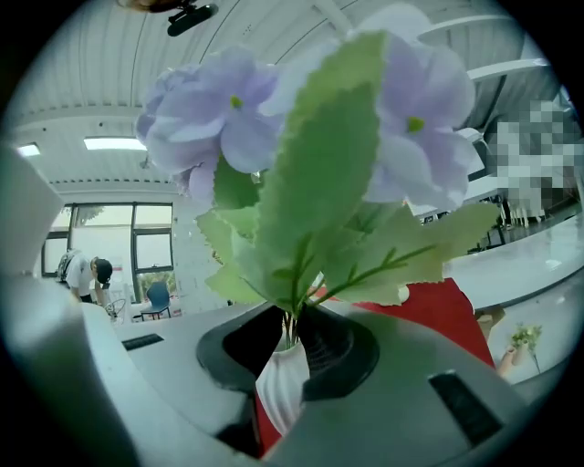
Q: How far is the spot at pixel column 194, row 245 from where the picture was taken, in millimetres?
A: 2275 millimetres
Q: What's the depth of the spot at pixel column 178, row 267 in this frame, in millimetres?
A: 2005 millimetres
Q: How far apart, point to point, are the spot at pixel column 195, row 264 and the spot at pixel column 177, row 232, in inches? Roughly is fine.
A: 27 inches
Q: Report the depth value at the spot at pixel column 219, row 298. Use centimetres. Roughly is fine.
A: 236 centimetres
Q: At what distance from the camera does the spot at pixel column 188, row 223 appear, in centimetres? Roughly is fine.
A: 226 centimetres
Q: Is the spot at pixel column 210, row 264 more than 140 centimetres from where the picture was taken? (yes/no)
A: yes
